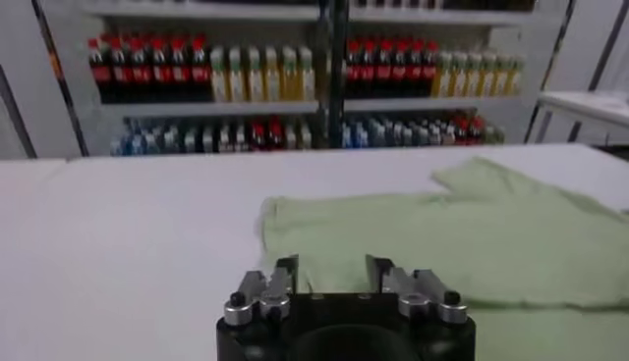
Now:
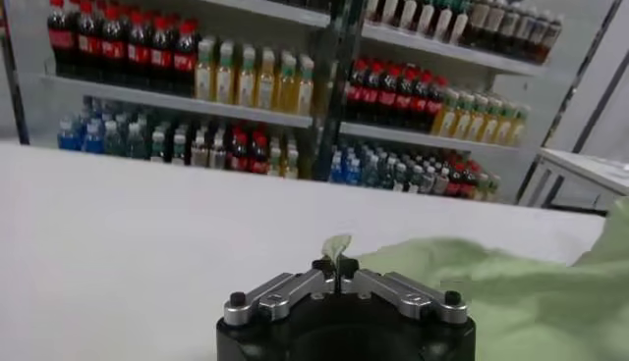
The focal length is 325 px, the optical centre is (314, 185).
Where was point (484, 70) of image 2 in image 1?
[475, 28]
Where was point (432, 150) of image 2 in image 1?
[437, 113]
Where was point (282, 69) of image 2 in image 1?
[284, 63]
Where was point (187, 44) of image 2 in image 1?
[200, 57]
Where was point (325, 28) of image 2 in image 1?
[317, 20]
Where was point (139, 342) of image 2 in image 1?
[212, 253]
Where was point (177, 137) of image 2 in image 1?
[205, 140]
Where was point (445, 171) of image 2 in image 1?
[451, 129]
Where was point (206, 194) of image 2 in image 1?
[237, 171]
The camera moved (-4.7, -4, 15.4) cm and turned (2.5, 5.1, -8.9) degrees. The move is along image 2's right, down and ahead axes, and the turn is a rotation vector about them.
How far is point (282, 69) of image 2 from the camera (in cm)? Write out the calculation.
Match in image 1: (284, 63)
Lens distortion: small
Without the rotation = (284, 63) rotated by (-2.5, -5.1, 8.9) degrees = (273, 72)
Parallax in x = 273 − 282 = -9 px, too small to triangulate
Estimated depth ≈ 117.3 cm
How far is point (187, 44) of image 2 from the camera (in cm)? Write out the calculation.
Match in image 1: (200, 57)
Lens distortion: small
Without the rotation = (200, 57) rotated by (-2.5, -5.1, 8.9) degrees = (190, 51)
Parallax in y = 51 − 44 = 7 px, too small to triangulate
Estimated depth ≈ 107.2 cm
